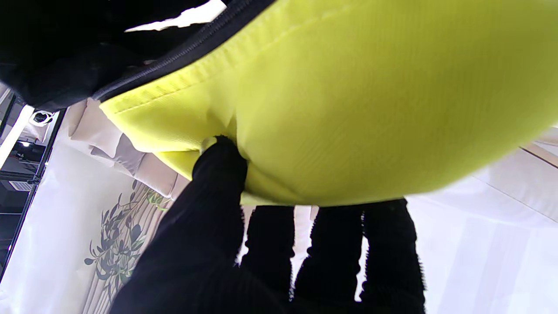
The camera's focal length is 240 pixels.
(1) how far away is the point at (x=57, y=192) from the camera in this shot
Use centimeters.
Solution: Estimated at 85 centimeters.
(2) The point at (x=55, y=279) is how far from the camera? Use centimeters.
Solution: Looks like 75 centimeters.
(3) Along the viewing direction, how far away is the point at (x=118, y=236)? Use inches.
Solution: That's 28 inches.
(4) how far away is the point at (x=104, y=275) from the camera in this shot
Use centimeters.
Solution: That's 70 centimeters.
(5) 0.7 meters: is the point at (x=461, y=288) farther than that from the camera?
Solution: no
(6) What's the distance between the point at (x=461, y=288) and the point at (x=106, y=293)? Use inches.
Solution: Close to 34 inches.
